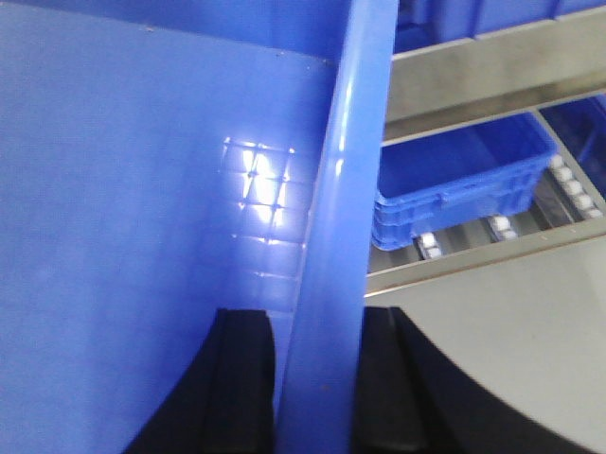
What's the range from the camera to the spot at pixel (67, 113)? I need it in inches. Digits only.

12

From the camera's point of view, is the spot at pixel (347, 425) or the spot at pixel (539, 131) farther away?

spot at pixel (539, 131)

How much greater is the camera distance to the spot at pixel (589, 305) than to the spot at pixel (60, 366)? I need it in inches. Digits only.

33

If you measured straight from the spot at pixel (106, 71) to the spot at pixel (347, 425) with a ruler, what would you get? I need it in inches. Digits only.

12

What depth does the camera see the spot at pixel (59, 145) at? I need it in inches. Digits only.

12

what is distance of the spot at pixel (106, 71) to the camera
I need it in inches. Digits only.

13

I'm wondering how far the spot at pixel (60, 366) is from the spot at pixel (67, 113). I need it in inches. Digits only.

7

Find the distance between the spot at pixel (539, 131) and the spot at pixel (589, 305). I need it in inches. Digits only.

21

